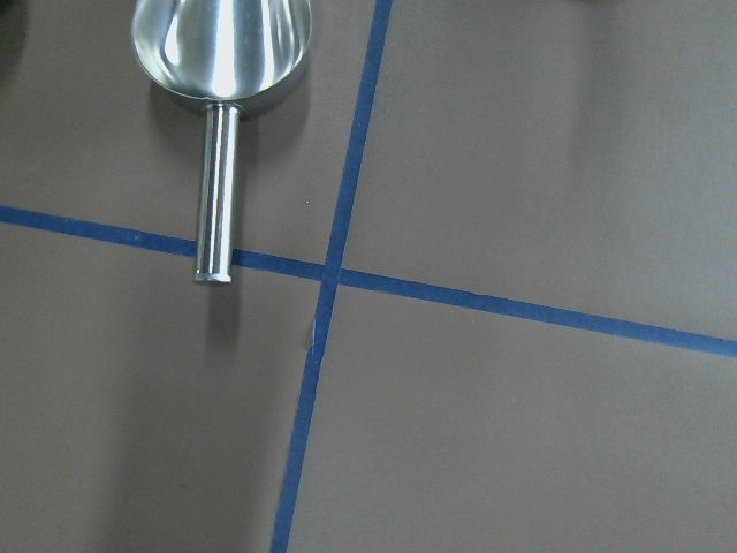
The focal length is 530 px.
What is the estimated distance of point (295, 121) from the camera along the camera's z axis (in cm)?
32.7

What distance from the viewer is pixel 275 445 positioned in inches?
12.37

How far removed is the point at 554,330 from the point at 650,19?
8.29 inches

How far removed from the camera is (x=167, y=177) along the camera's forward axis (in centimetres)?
32.2

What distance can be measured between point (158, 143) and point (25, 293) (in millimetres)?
118

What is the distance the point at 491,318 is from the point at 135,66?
0.267 m

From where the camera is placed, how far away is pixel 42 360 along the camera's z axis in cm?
31.1

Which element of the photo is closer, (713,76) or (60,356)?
(60,356)

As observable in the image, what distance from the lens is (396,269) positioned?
1.063ft

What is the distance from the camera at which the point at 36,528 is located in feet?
1.001

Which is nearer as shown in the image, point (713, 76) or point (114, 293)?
point (114, 293)

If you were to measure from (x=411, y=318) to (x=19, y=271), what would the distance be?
0.235 meters

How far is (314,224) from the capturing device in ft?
1.061

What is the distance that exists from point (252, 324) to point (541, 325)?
6.90 inches

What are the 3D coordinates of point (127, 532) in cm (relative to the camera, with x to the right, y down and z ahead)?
(-14.0, 14.9, 30.7)

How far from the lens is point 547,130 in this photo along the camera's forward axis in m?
0.334

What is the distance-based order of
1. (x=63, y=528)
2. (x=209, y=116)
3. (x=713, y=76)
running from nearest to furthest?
(x=209, y=116) → (x=63, y=528) → (x=713, y=76)

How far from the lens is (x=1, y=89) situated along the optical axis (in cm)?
32.1

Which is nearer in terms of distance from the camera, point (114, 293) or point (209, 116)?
point (209, 116)

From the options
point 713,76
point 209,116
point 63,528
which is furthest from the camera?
point 713,76

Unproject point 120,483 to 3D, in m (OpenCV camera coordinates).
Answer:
(-0.145, 0.121, 0.309)

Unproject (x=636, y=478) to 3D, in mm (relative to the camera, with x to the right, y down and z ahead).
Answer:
(161, 124, 322)

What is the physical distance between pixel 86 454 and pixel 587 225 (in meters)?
0.330
